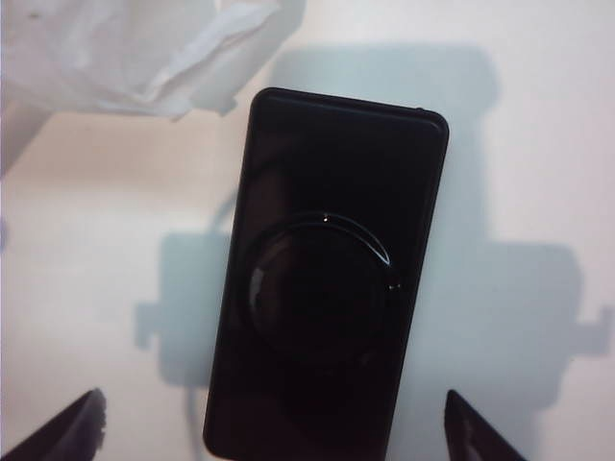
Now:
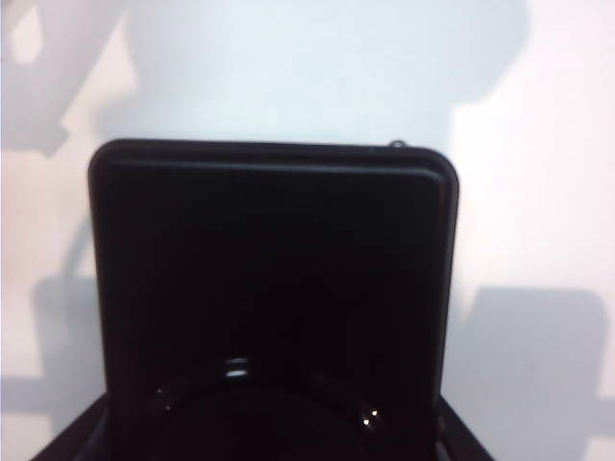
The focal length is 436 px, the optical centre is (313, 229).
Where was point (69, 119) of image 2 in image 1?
[238, 96]
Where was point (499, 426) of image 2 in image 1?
[469, 329]
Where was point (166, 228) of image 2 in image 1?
[296, 158]
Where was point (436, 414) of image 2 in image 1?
on the gripper
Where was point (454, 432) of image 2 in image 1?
on the gripper
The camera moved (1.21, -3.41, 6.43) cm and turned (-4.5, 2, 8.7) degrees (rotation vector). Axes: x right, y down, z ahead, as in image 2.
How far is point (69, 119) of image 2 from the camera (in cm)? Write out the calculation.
Match in image 1: (238, 96)
Lens distortion: small
Without the rotation = (238, 96) rotated by (4.5, -2, -8.7) degrees = (197, 71)
Disparity in x = 197 − 69 = 128 px
Pixels from centre = 197 − 313 = -116 px
Depth = (focal length × move right − pixels from centre × move ahead) / disparity = (436 × 1.21 − (-116) × 6.43) / 128 = (527.56 − (-745.88)) / 128 = 1273.44 / 128 = 9.9 cm
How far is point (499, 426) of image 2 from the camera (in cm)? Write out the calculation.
Match in image 1: (469, 329)
Lens distortion: small
Without the rotation = (469, 329) rotated by (4.5, -2, -8.7) degrees = (461, 270)
Disparity in y = 270 − 426 = -156 px
Pixels from centre = 270 − 229 = 41 px
Depth = (focal length × move down − pixels from centre × move ahead) / disparity = (436 × (-3.41) − 41 × 6.43) / (-156) = (-1486.76 − 263.63) / (-156) = -1750.39 / (-156) = 11.2 cm
